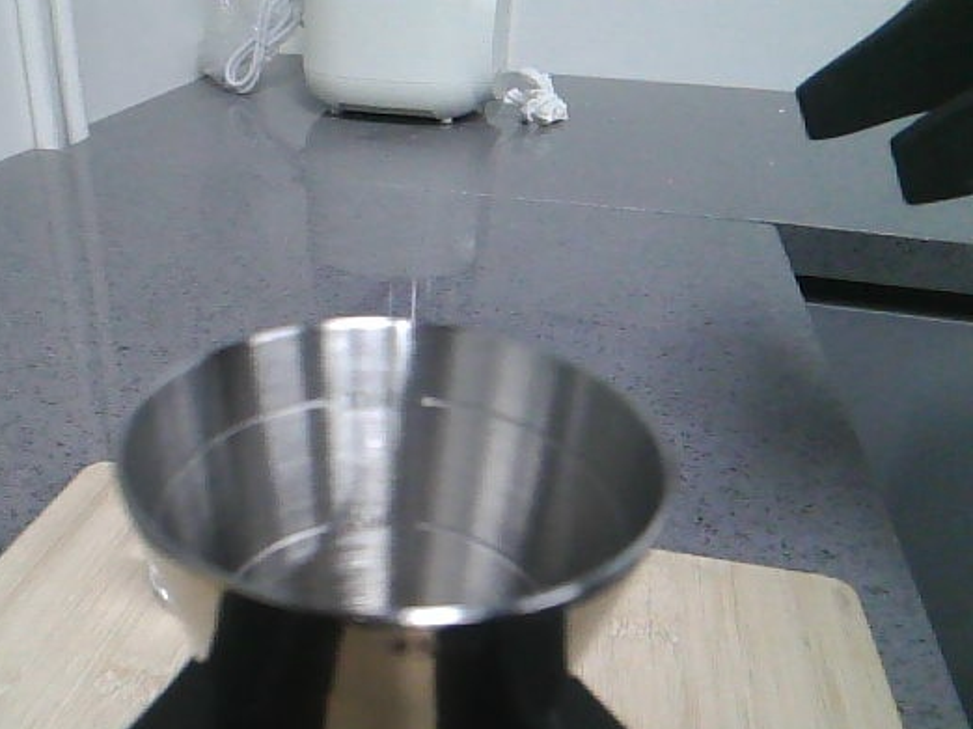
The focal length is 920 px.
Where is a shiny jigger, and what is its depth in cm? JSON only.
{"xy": [379, 506], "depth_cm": 10.7}
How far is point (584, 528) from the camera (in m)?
0.09
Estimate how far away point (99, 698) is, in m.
0.26
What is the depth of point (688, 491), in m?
0.39
